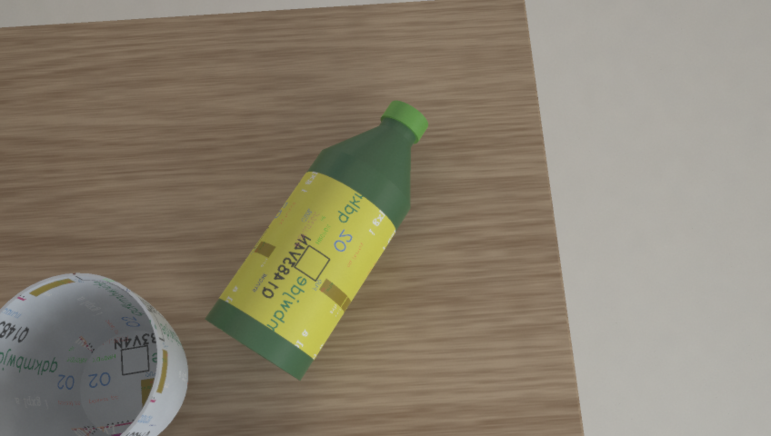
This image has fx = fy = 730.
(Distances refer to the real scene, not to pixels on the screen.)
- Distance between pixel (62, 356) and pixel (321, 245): 7.0 in
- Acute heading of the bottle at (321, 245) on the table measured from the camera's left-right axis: 58 deg
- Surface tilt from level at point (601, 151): 0 deg
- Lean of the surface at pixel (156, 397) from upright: 0 deg
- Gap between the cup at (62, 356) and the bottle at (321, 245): 0.7 in
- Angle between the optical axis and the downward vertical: 18 deg
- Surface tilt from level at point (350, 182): 2 deg
